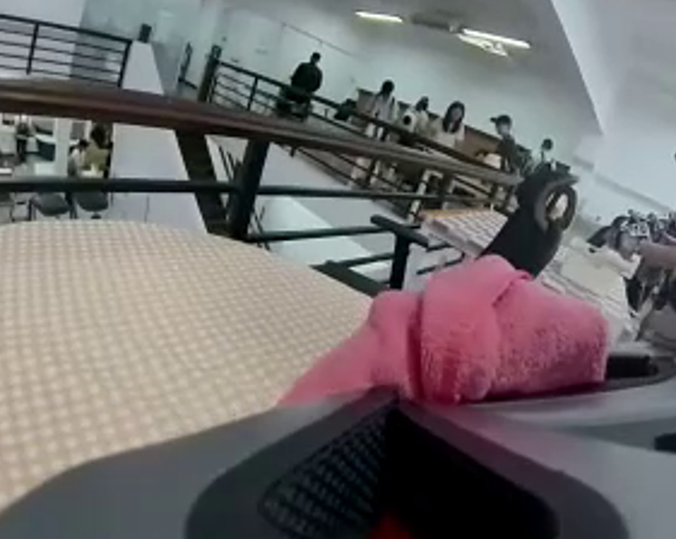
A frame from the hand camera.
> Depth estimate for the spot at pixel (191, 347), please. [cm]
49.7 centimeters
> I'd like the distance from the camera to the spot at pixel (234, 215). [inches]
43.8 inches
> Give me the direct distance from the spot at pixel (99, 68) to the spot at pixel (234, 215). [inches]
236.8 inches
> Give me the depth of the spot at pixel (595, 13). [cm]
225.7 centimeters
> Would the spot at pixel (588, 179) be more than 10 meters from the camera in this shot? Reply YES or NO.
NO
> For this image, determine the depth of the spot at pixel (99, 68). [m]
4.891 meters
